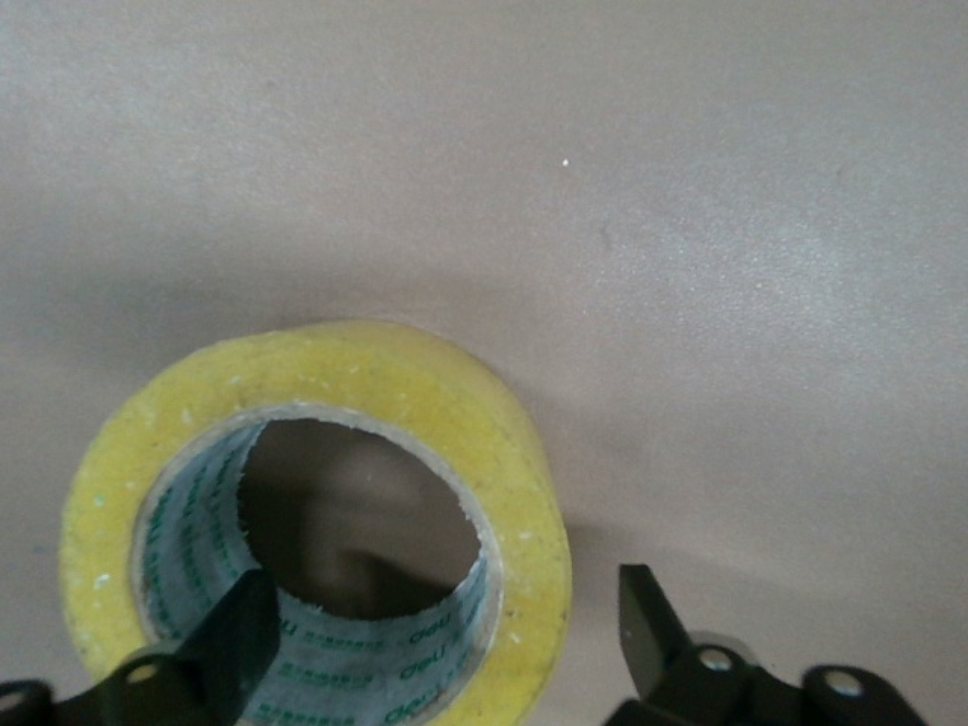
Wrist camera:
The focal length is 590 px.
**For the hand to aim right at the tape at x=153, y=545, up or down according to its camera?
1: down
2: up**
2

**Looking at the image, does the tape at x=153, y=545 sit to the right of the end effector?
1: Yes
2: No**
2

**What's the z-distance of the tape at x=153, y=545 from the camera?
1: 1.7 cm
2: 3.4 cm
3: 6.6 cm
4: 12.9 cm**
4

